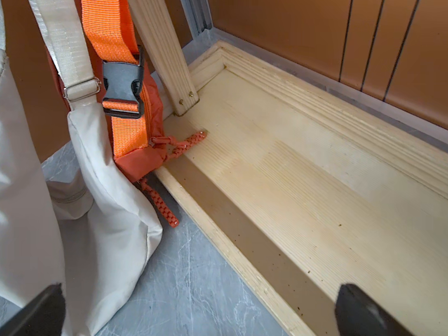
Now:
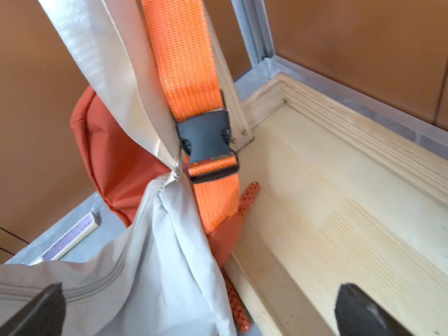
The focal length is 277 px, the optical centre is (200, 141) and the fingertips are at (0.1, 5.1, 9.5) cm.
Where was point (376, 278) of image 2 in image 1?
[300, 195]
